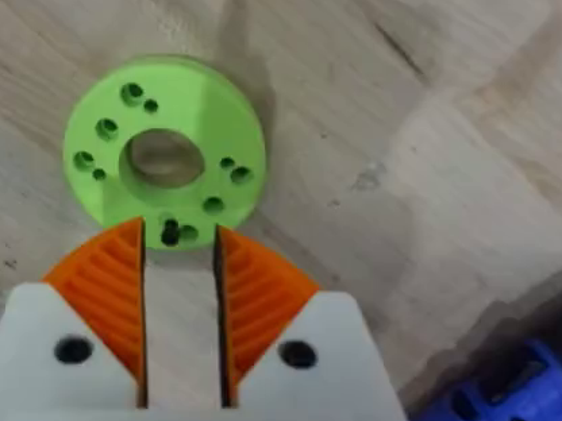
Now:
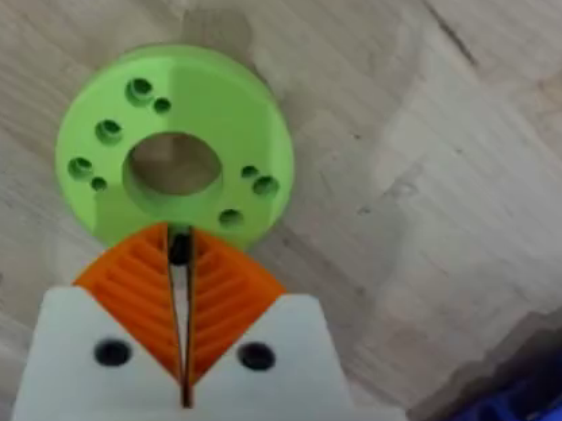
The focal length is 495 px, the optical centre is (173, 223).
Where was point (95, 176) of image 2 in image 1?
[96, 167]
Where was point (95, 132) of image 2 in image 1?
[95, 130]
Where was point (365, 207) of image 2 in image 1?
[334, 199]
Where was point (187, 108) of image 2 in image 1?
[172, 108]
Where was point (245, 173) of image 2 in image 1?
[223, 164]
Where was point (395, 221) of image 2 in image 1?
[362, 213]
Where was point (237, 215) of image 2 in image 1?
[218, 203]
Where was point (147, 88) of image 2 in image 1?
[140, 91]
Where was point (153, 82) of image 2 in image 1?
[143, 87]
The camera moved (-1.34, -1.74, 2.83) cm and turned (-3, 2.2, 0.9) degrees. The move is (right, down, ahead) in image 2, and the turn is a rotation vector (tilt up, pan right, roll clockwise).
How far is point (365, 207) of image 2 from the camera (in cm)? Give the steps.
Match in image 1: (334, 199)
Lens distortion: small
With the camera's turn undone = (334, 199) rotated by (3, -2.2, -0.9) degrees = (313, 171)
Parallax in x = 313 − 365 = -52 px
Pixels from centre = 313 − 173 = 140 px
Depth = (focal length × move right − pixels from centre × move ahead) / parallax = (495 × (-1.34) − 140 × 2.83) / (-52) = (-663.3 − 396.2) / (-52) = -1059.5 / (-52) = 20.4 cm
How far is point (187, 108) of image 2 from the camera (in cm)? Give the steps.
Match in image 1: (172, 108)
Lens distortion: small
With the camera's turn undone = (172, 108) rotated by (3, -2.2, -0.9) degrees = (151, 80)
Parallax in x = 151 − 187 = -36 px
Pixels from centre = 151 − 173 = -22 px
Depth = (focal length × move right − pixels from centre × move ahead) / parallax = (495 × (-1.34) − (-22) × 2.83) / (-36) = (-663.3 − (-62.26)) / (-36) = -601.04 / (-36) = 16.7 cm
